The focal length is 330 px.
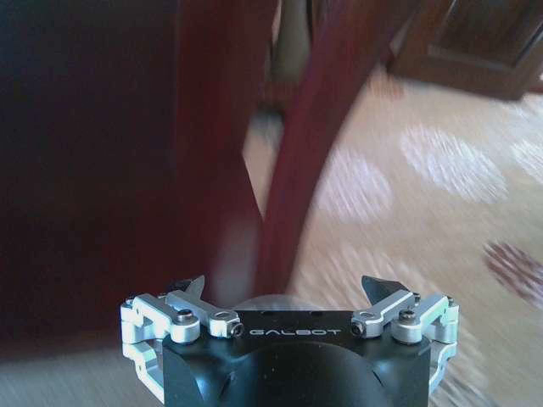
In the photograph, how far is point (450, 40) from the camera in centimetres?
166.4

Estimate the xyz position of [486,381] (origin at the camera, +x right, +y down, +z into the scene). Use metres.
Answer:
(0.476, 0.382, 0.715)

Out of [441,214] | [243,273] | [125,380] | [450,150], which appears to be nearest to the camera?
[125,380]

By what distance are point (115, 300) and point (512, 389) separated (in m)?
0.848

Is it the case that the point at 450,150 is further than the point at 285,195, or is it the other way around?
the point at 450,150

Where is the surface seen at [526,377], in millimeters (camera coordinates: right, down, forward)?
(580, 386, 739)

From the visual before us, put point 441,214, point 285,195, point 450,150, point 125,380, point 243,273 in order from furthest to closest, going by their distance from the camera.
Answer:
point 450,150, point 441,214, point 243,273, point 125,380, point 285,195

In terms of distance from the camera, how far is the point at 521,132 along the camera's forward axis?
1.641 meters

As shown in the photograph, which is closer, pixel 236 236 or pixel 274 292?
pixel 274 292

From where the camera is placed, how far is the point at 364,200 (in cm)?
104.4

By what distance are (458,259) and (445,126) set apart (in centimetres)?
81.6

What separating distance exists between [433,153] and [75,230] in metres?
1.270

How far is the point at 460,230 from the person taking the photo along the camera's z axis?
104.0 centimetres

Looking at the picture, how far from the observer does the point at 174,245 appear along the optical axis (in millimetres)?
720

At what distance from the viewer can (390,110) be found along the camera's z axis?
1515 mm

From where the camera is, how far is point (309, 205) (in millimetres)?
482

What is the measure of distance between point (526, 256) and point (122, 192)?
1.178 m

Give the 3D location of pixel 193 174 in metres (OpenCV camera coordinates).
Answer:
(-0.191, -0.082, 0.861)

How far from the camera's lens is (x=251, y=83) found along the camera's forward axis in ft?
2.336

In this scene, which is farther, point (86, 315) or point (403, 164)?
point (403, 164)

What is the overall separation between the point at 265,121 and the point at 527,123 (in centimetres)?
145.8

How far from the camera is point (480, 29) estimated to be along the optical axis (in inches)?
64.34

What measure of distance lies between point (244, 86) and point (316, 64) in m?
0.390
